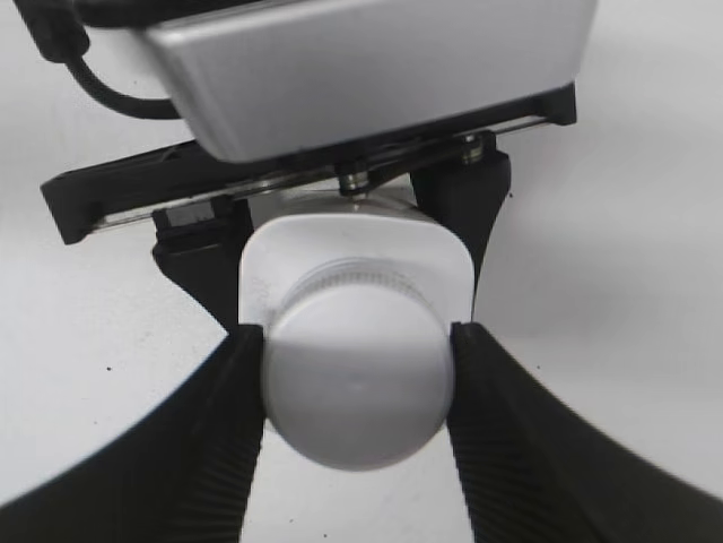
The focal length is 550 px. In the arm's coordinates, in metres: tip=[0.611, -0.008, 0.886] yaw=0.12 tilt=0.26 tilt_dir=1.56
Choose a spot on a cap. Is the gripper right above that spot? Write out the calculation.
Cap: pixel (355, 384)
Where the gripper would land: (358, 366)
Error right in the image ≈ -0.002 m
Error up in the image ≈ 0.003 m
Image right, in the arm's axes = (cos(yaw), sin(yaw)) = (cos(0.12), sin(0.12)) = (0.993, 0.120)
Image up, in the arm's axes = (-sin(yaw), cos(yaw)) = (-0.120, 0.993)
Move = error right × image right + error up × image up = -0.002 × (0.993, 0.120) + 0.003 × (-0.120, 0.993) = (-0.002, 0.003) m
New position = tip + move = (0.611, -0.008) + (-0.002, 0.003) = (0.609, -0.005) m
Distance to move = √((-0.002)² + 0.003²) = 0.004 m
Lined up (within 0.02 m)? 0.004 < 0.02, so yes
